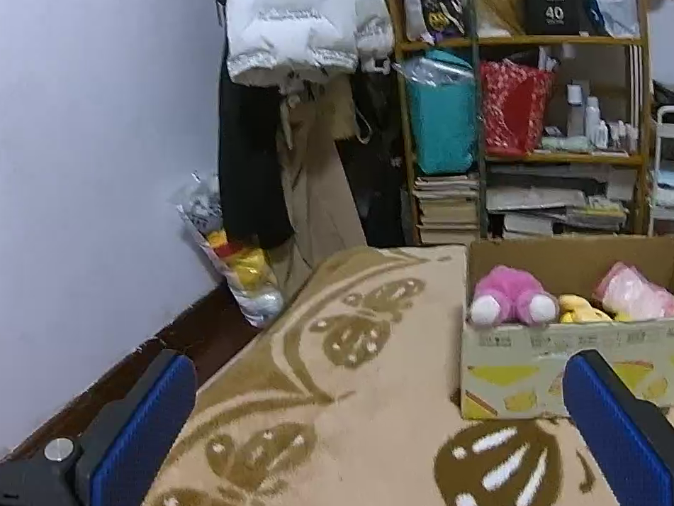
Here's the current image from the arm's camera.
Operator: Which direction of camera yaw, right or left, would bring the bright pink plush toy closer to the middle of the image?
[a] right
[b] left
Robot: [a] right
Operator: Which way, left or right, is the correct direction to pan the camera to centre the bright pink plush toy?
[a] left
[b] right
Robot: [b] right
